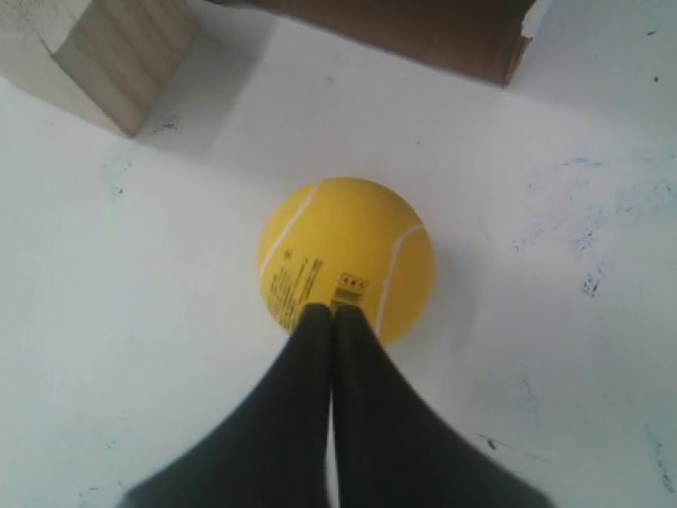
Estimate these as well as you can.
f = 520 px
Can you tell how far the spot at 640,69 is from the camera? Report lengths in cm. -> 23.5 cm
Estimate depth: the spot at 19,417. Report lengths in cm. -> 19.2 cm
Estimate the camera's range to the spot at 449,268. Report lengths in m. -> 0.207 m
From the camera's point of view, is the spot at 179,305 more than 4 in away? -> yes
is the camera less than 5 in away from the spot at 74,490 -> no
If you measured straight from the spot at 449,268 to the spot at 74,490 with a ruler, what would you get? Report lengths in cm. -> 15.8 cm
